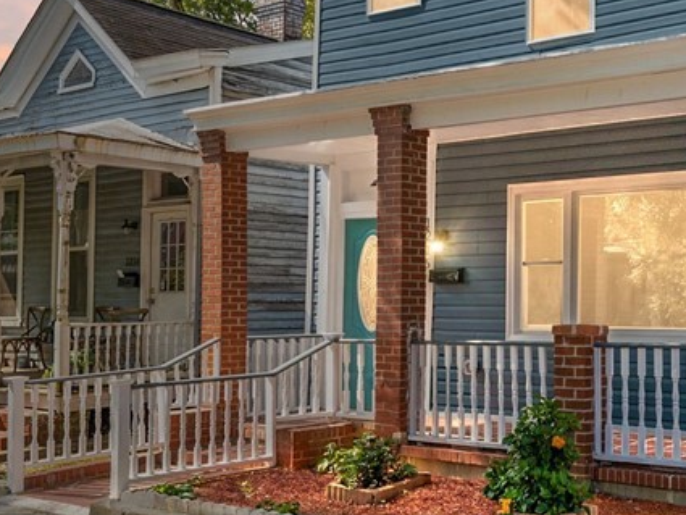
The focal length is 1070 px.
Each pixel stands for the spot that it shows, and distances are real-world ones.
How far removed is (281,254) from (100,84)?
4022mm

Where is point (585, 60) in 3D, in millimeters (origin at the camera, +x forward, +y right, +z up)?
(8014, 1855, 1515)

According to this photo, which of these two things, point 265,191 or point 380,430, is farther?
point 265,191

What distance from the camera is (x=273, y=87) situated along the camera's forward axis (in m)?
14.9

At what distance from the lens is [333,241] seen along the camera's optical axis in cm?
1317

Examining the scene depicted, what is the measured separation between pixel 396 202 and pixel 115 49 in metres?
7.73

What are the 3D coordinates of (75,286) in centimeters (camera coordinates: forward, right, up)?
(1688, -385, -36)

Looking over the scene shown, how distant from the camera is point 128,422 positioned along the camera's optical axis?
940 cm

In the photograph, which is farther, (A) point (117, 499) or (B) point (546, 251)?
(B) point (546, 251)

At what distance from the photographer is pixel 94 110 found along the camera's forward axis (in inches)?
650

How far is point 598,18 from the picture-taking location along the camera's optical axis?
1005cm

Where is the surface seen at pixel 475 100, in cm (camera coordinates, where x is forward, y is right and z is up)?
(899, 111, 133)

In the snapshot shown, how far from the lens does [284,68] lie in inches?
594

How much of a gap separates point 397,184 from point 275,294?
5.49m

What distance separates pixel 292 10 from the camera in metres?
17.3

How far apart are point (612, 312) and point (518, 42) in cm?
290

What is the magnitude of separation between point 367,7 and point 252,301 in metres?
4.22

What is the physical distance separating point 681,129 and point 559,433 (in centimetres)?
368

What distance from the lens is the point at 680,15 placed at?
30.9 feet

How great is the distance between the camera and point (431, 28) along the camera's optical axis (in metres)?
11.7

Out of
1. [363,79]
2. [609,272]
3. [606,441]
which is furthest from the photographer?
[363,79]

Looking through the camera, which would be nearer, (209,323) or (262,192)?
(209,323)

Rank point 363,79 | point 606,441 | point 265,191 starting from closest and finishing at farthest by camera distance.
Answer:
point 606,441, point 363,79, point 265,191
